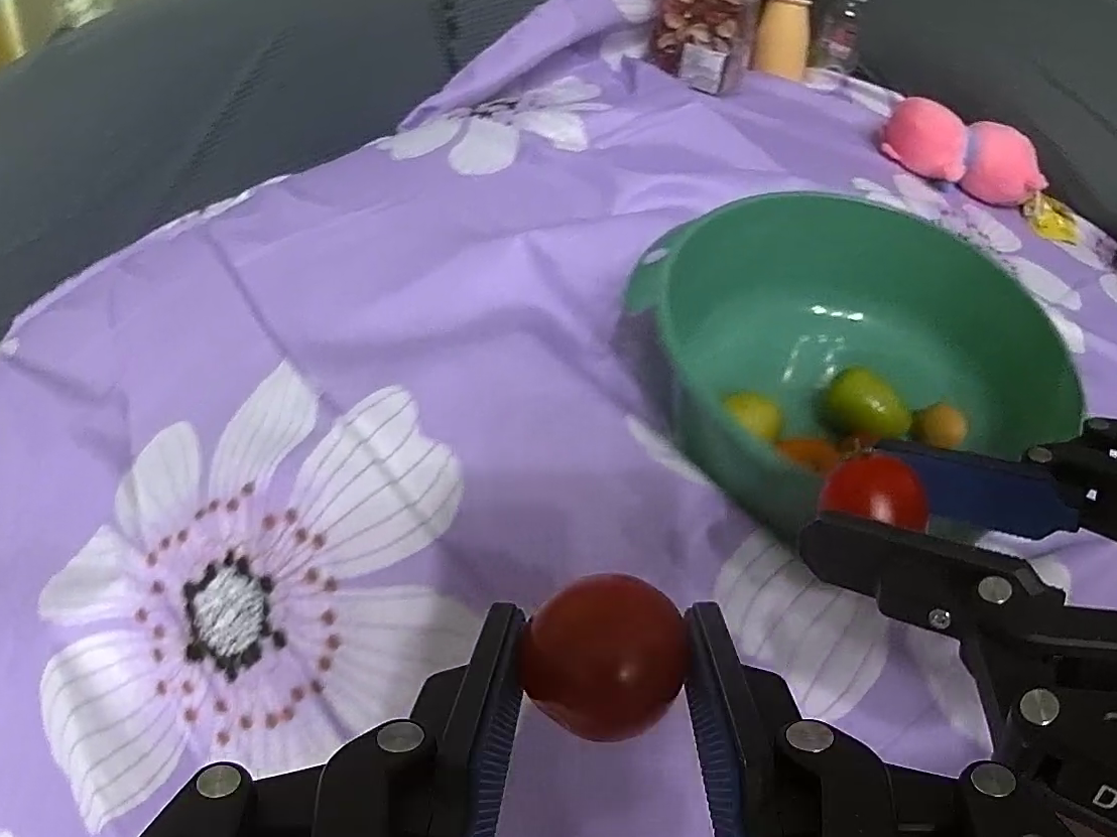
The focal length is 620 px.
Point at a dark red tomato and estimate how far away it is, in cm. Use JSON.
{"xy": [605, 657], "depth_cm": 10.1}
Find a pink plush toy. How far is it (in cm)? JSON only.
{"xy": [967, 149], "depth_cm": 48.7}
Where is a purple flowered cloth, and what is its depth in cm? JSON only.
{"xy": [312, 333], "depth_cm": 32.2}
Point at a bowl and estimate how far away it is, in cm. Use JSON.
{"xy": [816, 225], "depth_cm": 30.6}
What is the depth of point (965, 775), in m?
0.065
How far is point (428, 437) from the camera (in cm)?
25.9
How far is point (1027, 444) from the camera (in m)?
0.252
